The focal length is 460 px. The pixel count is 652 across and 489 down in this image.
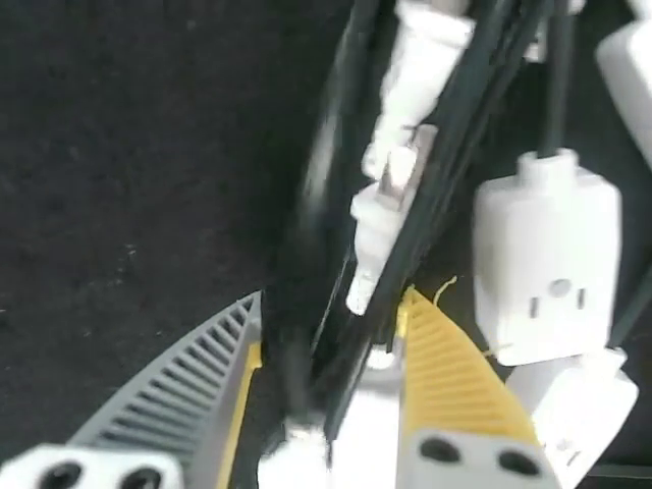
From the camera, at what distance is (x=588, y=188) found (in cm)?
9.7

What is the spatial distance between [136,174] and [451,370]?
86 mm

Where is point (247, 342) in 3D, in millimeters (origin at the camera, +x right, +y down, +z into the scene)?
(-16, 25, 112)

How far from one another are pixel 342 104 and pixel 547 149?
4.5 centimetres

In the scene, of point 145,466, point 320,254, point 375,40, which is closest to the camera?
point 145,466

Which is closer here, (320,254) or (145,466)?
(145,466)

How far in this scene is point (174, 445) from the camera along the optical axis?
0.080 metres

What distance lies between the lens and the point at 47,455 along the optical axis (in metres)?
0.071

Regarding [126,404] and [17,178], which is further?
[17,178]

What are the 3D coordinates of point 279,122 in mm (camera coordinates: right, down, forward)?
(-8, -27, 109)

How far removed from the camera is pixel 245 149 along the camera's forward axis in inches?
4.38

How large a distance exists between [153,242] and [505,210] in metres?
0.086

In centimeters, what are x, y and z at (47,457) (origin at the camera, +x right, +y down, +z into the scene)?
(-4.0, 3.3, 7.0)

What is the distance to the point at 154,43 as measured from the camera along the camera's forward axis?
10.1 centimetres

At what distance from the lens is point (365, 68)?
0.337ft

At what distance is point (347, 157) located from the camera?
0.111m

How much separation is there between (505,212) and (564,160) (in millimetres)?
15

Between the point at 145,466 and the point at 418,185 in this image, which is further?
the point at 418,185

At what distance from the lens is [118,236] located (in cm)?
11.9

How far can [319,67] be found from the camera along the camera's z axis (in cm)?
10.5

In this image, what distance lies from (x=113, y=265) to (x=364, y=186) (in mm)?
69

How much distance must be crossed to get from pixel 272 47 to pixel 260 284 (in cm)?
6.1

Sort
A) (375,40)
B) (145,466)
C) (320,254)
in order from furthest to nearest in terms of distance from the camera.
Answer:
(320,254) → (375,40) → (145,466)
